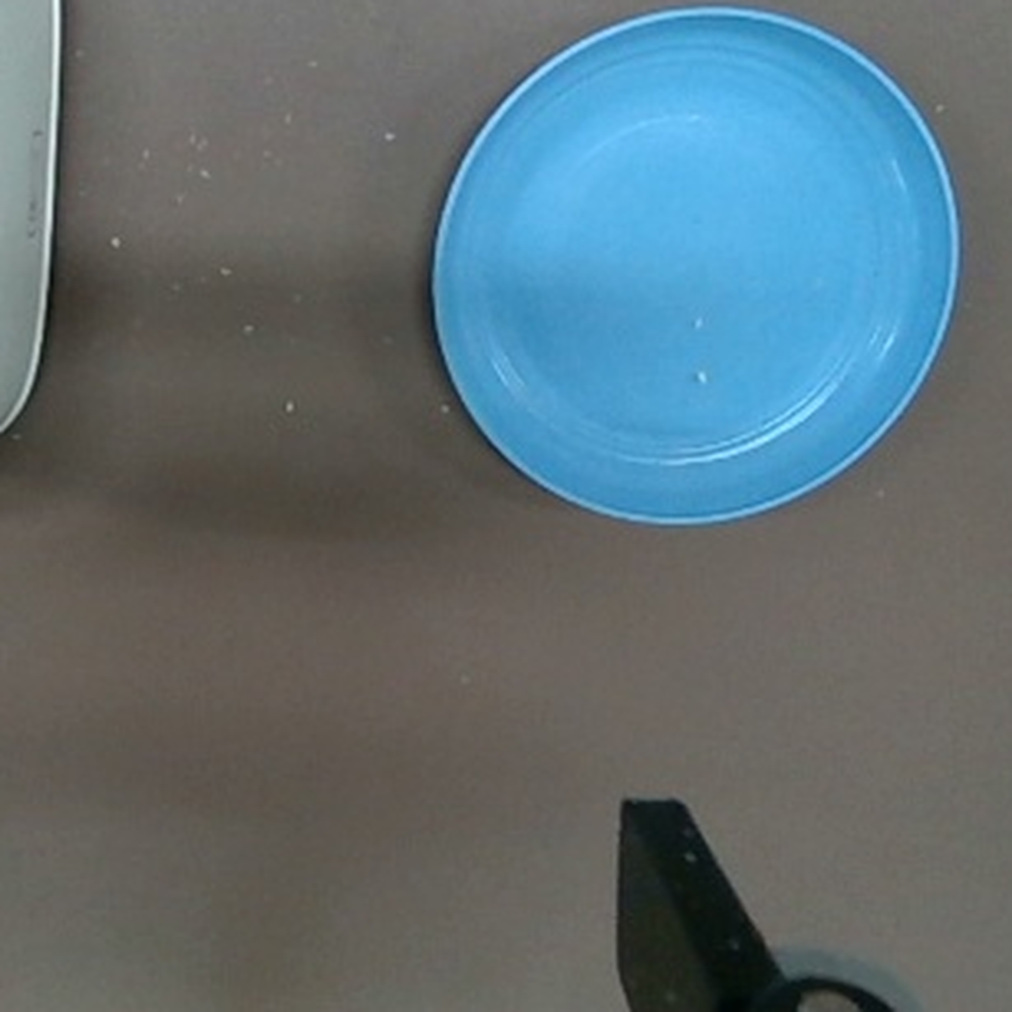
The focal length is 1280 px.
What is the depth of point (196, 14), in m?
0.481
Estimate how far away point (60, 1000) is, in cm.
58.9
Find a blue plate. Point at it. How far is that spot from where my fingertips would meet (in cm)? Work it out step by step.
Where the fingertips would meet: pixel (246, 826), depth ≈ 16.4 cm
Blue plate: pixel (700, 245), depth ≈ 49.7 cm
Forward = object depth − fingertip depth = 49.7 − 16.4 = 33.3 cm
Right of the fingertips ≈ 15.6 cm
Down from the fingertips ≈ -10.0 cm
Straight-line distance = √(forward² + right² + down²) = √(33.3² + 15.6² + (-10.0)²) = 38.1 cm
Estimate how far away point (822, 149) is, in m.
0.486
